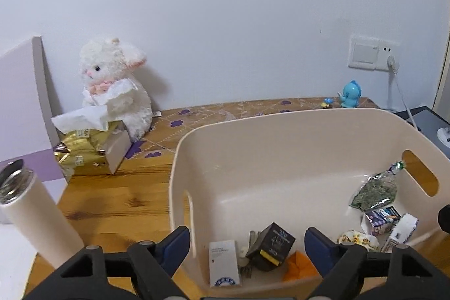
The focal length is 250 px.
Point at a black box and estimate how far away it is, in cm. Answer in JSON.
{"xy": [276, 245], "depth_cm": 24.9}
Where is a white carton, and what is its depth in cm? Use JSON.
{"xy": [224, 264], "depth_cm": 25.4}
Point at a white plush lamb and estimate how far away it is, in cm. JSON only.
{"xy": [115, 88], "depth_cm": 41.7}
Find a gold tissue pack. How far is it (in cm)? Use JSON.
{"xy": [89, 151], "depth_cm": 38.7}
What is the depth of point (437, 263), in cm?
24.4
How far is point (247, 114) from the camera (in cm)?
55.6
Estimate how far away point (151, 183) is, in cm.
39.0
